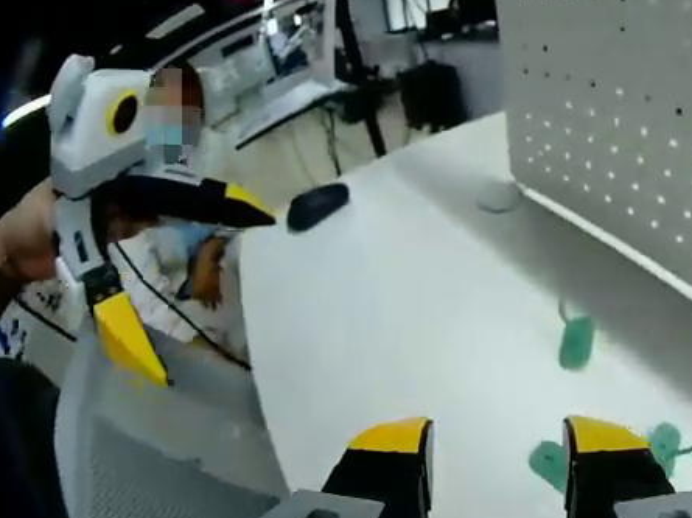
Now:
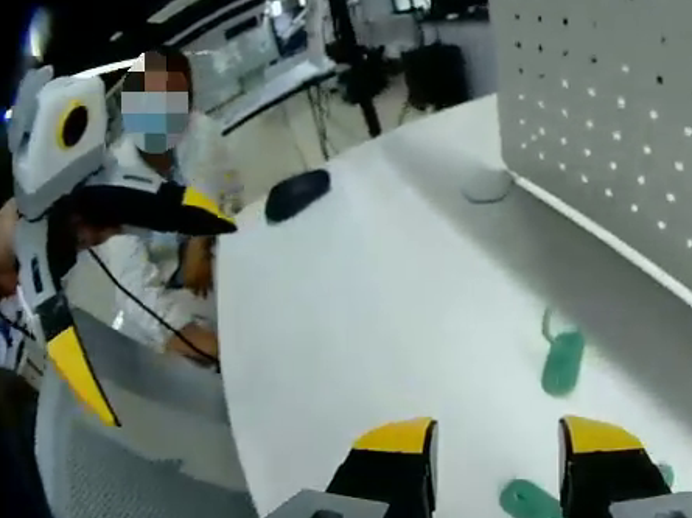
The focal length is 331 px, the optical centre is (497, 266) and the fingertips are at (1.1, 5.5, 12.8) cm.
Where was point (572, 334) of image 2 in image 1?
[584, 319]
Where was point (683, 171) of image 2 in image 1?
[671, 177]
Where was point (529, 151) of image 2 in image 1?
[536, 165]
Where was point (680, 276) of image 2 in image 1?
[675, 269]
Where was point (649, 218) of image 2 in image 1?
[644, 219]
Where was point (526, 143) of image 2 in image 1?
[533, 158]
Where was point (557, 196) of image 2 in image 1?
[564, 205]
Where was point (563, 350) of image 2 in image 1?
[576, 333]
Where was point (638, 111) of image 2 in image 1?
[634, 126]
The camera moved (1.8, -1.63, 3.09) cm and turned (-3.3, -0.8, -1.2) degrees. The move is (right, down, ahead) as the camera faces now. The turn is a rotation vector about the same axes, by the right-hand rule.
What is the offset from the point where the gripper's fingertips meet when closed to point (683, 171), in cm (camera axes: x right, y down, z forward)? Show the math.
Same point in image 1: (671, 177)
Lens distortion: large, but it has little effect on this depth
With the camera's turn undone = (671, 177) rotated by (3.3, 0.8, 1.2) degrees = (682, 159)
Disparity in y = 159 - 171 = -12 px
Pixels from centre = 159 - 266 = -107 px
Depth = (focal length × move down - pixels from centre × move ahead) / disparity = (331 × (-1.63) - (-107) × 3.09) / (-12) = (-539.53 - (-330.63)) / (-12) = -208.9 / (-12) = 17.4 cm
Right of the camera ≈ 11.4 cm
Down from the camera ≈ -5.8 cm
From the fingertips = (right, down, depth) - fingertips = (11.4, -5.8, 17.4) - (1.1, 5.5, 12.8) = (10.3, -11.3, 4.6) cm
Is that point where the fingertips would close? no
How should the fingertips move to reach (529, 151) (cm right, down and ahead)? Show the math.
Same point in image 1: (536, 165)
Lens distortion: small
With the camera's turn undone = (536, 165) rotated by (3.3, 0.8, 1.2) degrees = (544, 144)
Disparity in x = 544 - 529 = 15 px
Pixels from centre = 544 - 497 = 47 px
Depth = (focal length × move right - pixels from centre × move ahead) / disparity = (331 × 1.8 - 47 × 3.09) / 15 = (595.8 - 145.23) / 15 = 450.57 / 15 = 30.0 cm
Right of the camera ≈ 3.1 cm
Down from the camera ≈ -11.0 cm
From the fingertips = (right, down, depth) - fingertips = (3.1, -11.0, 30.0) - (1.1, 5.5, 12.8) = (2.0, -16.5, 17.2) cm
Is that point where the fingertips would close? no
